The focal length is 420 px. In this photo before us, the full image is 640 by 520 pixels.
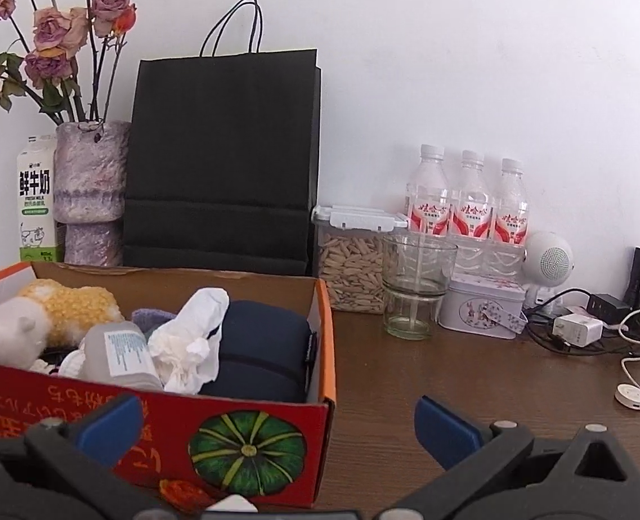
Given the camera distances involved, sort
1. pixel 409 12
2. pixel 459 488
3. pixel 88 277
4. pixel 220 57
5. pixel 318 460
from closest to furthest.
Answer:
1. pixel 459 488
2. pixel 318 460
3. pixel 88 277
4. pixel 220 57
5. pixel 409 12

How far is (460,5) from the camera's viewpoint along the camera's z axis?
0.531m

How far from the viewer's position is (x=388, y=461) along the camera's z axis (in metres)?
0.245

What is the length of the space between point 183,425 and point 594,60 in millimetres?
753

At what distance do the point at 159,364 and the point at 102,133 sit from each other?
406mm

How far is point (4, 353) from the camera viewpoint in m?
0.224

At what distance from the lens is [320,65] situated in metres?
0.568

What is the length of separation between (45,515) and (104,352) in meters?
0.192

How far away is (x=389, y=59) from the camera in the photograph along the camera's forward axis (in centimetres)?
55.9

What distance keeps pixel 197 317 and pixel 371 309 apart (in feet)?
0.993

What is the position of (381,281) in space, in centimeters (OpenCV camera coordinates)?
(7.7, 2.6, 51.8)

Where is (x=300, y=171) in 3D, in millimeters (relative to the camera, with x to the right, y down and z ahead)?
(-22, -104, 485)

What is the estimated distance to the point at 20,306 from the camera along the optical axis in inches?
10.17

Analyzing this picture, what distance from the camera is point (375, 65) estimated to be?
562 mm

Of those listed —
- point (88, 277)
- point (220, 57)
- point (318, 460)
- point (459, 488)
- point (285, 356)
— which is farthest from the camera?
point (220, 57)

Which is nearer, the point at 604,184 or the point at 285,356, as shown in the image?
the point at 285,356

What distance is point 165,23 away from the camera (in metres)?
0.563

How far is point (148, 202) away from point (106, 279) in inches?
6.20

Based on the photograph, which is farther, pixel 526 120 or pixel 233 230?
pixel 526 120

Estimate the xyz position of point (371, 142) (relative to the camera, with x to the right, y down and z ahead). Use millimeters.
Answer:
(76, -170, 586)

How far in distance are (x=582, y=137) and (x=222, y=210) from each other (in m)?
0.563

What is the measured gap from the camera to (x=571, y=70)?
53.4cm
